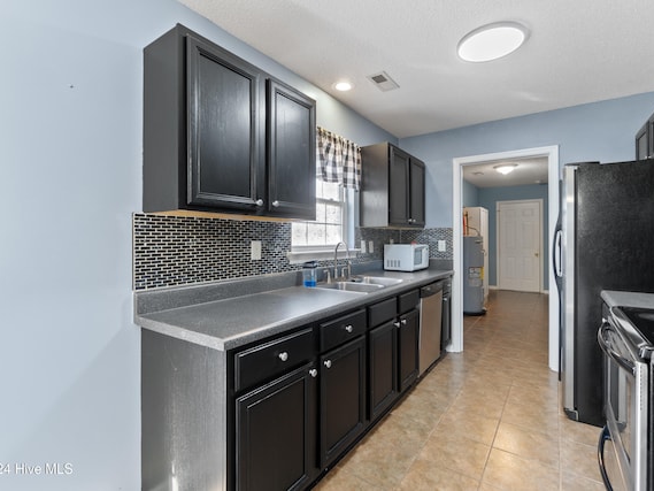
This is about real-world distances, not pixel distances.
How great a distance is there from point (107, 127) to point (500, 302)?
6558 mm

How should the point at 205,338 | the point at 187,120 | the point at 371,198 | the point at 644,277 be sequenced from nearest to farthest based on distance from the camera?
the point at 205,338
the point at 187,120
the point at 644,277
the point at 371,198

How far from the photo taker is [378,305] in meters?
2.09

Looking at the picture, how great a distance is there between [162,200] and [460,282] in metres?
3.13

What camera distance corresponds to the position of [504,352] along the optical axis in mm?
3491

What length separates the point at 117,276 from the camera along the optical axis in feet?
4.90

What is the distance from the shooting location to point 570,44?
6.58 feet

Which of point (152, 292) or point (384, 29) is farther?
point (384, 29)

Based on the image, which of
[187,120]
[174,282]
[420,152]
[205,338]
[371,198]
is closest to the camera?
[205,338]

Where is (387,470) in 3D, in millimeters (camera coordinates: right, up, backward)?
(326, -1199, -1736)

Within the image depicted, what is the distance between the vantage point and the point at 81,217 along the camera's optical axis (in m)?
1.39

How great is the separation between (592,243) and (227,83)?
243 centimetres

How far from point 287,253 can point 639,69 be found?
9.36 ft

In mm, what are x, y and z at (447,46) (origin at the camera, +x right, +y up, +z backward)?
(767, 1261, -2057)

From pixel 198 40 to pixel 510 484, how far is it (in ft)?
8.46

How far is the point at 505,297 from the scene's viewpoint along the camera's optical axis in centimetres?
672

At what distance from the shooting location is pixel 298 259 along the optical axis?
2.52 metres

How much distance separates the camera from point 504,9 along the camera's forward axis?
171cm

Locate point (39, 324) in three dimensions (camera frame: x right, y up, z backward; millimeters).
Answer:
(-1096, -303, -1287)

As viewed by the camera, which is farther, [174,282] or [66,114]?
[174,282]

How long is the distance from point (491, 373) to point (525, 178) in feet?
16.5

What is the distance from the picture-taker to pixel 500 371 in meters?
3.00

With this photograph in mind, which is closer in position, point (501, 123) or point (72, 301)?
point (72, 301)
